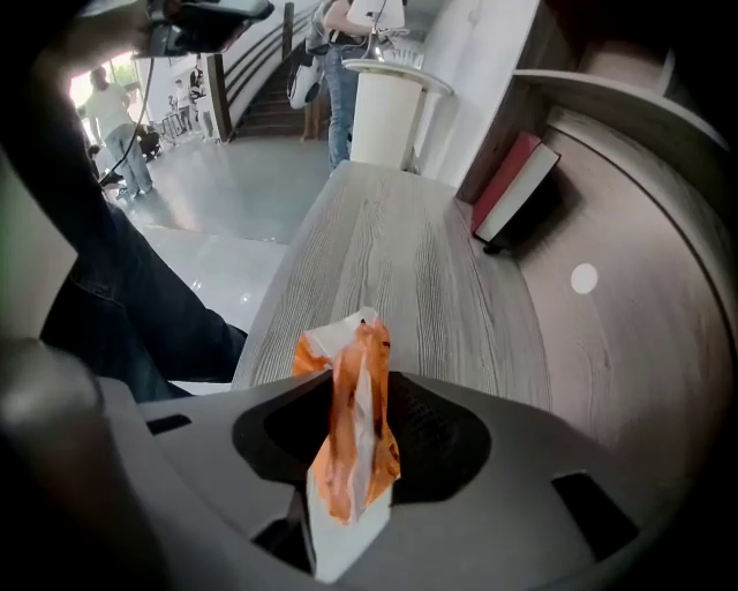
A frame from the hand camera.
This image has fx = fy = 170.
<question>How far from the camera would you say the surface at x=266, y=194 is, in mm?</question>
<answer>1288 millimetres</answer>
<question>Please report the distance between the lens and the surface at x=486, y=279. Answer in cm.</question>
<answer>27.3 centimetres</answer>
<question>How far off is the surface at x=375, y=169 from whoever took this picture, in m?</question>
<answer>0.422 metres</answer>
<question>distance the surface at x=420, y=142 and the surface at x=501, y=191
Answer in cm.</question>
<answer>186.3 centimetres</answer>
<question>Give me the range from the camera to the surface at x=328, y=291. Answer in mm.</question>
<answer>220 millimetres</answer>
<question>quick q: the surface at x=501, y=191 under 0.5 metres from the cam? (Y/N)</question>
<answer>Y</answer>
